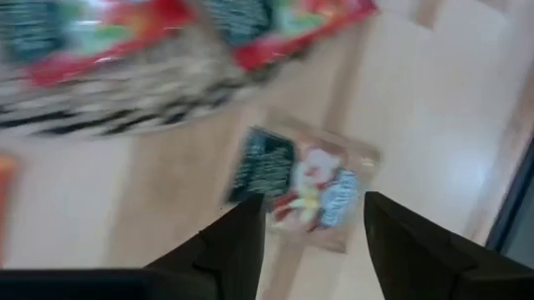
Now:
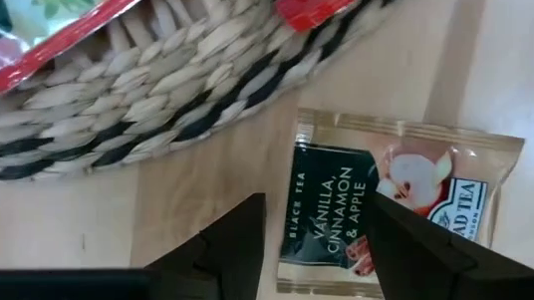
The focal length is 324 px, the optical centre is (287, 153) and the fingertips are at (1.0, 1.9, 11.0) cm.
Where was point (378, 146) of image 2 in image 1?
[302, 140]
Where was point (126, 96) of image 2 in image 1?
[134, 93]
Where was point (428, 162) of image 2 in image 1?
[329, 157]
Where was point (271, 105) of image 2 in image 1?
[225, 110]
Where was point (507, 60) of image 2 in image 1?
[372, 100]
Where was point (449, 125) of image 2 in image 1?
[338, 134]
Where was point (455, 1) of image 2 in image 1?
[343, 63]
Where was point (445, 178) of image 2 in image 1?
[337, 168]
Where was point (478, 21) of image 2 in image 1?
[356, 76]
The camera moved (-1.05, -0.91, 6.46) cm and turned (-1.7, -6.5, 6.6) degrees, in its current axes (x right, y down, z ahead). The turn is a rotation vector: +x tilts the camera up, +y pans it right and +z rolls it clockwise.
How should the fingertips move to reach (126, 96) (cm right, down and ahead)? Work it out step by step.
In image 1: (134, 93)
Lens distortion: small
With the camera's turn undone = (134, 93) rotated by (1.7, 6.5, -6.6) degrees = (170, 101)
Parallax in x = 170 - 126 = 44 px
Pixels from centre = 170 - 287 = -117 px
Depth = (focal length × move right - pixels from centre × move ahead) / parallax = (324 × (-1.05) - (-117) × 6.46) / 44 = (-340.2 - (-755.82)) / 44 = 415.62 / 44 = 9.4 cm
Right of the camera = (x - centre x) × depth / focal length = (126 - 287) × 9.4 / 324 = -4.7 cm
Down from the camera = (y - centre y) × depth / focal length = (96 - 153) × 9.4 / 324 = -1.7 cm
Offset = (right, down, depth) - fingertips = (-4.7, -1.7, 9.4) - (1.0, 1.9, 11.0) = (-5.7, -3.6, -1.6) cm
Between the fingers? no
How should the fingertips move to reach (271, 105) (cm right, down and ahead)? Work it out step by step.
In image 1: (225, 110)
Lens distortion: small
With the camera's turn undone = (225, 110) rotated by (1.7, 6.5, -6.6) degrees = (257, 106)
Parallax in x = 257 - 271 = -14 px
Pixels from centre = 257 - 287 = -30 px
Depth = (focal length × move right - pixels from centre × move ahead) / parallax = (324 × (-1.05) - (-30) × 6.46) / (-14) = (-340.2 - (-193.8)) / (-14) = -146.4 / (-14) = 10.5 cm
Right of the camera = (x - centre x) × depth / focal length = (271 - 287) × 10.5 / 324 = -0.5 cm
Down from the camera = (y - centre y) × depth / focal length = (105 - 153) × 10.5 / 324 = -1.6 cm
Offset = (right, down, depth) - fingertips = (-0.5, -1.6, 10.5) - (1.0, 1.9, 11.0) = (-1.5, -3.5, -0.5) cm
Between the fingers? no
